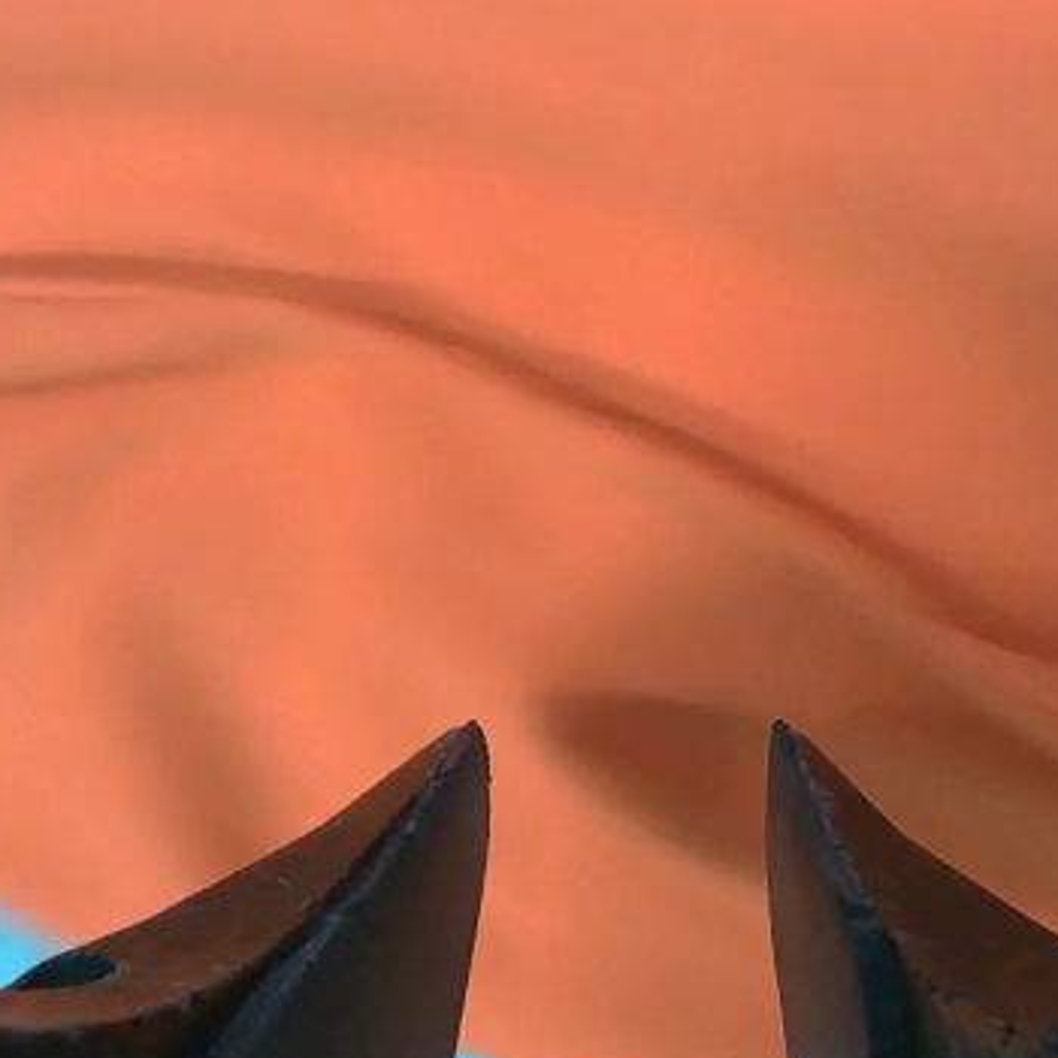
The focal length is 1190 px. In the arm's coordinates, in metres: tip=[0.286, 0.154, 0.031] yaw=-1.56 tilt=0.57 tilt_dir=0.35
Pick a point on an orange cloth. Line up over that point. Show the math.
Orange cloth: pixel (1014, 346)
Spot straight below the gripper: (658, 696)
Error right in the image: about 0.045 m
Error up in the image: about 0.051 m
Image right, in the arm's axes = (cos(yaw), sin(yaw)) = (cos(-1.56), sin(-1.56)) = (0.011, -1.000)
Image up, in the arm's axes = (-sin(yaw), cos(yaw)) = (1.000, 0.011)
Move = error right * image right + error up * image up = 0.045 * (0.011, -1.000) + 0.051 * (1.000, 0.011) = (0.051, -0.044) m
New position = tip + move = (0.286, 0.154) + (0.051, -0.044) = (0.337, 0.110) m
Length of the move = sqrt(0.051^2 + (-0.044)^2) = 0.067 m
Lined up before the move (within 0.02 m)? 0.067 >= 0.02, so no
